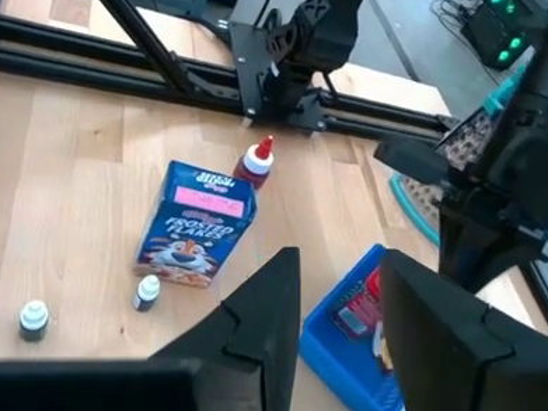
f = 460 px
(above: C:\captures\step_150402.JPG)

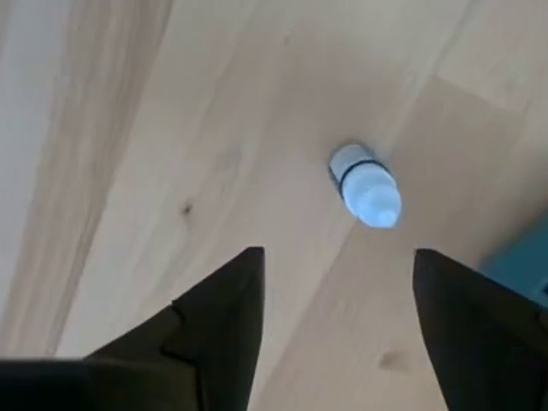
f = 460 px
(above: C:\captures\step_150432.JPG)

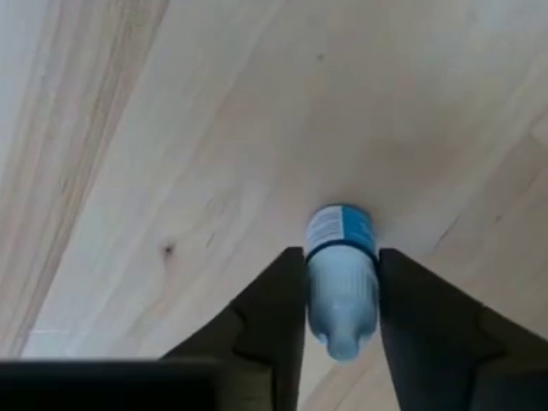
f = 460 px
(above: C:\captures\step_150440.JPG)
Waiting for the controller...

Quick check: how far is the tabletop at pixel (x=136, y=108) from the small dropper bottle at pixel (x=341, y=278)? approx 7.4 centimetres
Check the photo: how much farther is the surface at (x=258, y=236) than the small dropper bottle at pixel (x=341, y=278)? By about 3.7 centimetres.
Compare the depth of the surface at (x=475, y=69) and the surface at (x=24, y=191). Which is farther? Farther: the surface at (x=24, y=191)
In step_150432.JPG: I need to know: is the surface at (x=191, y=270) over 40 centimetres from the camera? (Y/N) N
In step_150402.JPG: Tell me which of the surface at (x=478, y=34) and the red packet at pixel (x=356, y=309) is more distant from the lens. The surface at (x=478, y=34), I'd say.
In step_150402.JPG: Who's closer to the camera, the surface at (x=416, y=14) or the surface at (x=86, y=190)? The surface at (x=86, y=190), I think.
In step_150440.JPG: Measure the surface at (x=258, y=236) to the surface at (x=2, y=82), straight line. roughly 8.5 centimetres
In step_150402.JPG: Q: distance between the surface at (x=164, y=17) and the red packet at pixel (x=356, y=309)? Close to 51.7 centimetres.
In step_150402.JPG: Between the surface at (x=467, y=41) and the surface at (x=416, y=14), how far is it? My estimate is 49.5 centimetres.
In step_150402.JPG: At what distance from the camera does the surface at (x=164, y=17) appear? Its depth is about 69.0 centimetres.
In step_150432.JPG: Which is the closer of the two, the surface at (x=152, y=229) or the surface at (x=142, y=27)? Pretty sure it's the surface at (x=142, y=27).
